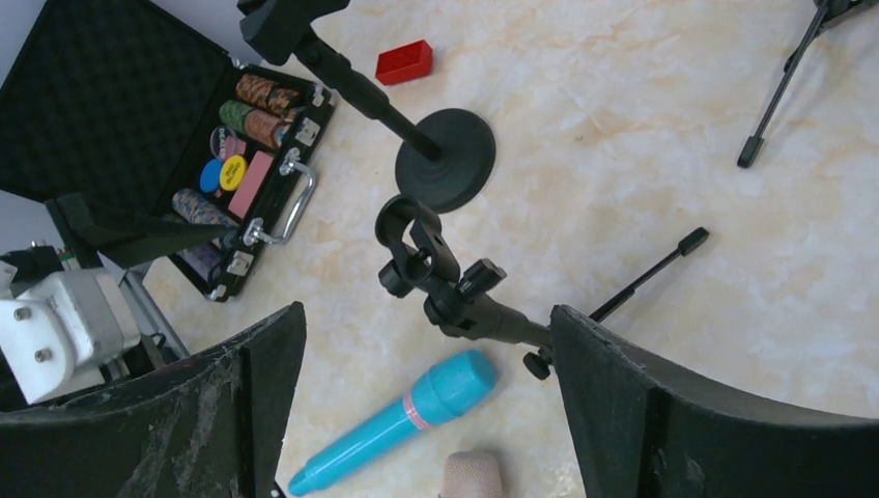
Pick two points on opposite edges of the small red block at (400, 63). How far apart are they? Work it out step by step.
Physical size ~ 6.7 cm
Edge pixels: (376, 71), (431, 55)
Apparent size = sqrt((431 - 376)**2 + (71 - 55)**2) = 57 px
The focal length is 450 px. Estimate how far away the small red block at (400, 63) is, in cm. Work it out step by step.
Distance from the camera = focal length * physical size / apparent size = 450 * 6.7 / 57 = 52.9 cm
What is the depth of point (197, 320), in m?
0.609
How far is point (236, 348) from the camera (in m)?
0.101
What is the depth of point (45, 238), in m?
0.643
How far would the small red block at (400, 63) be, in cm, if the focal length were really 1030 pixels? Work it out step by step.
Distance from the camera = focal length * physical size / apparent size = 1030 * 6.7 / 57 = 121.1 cm
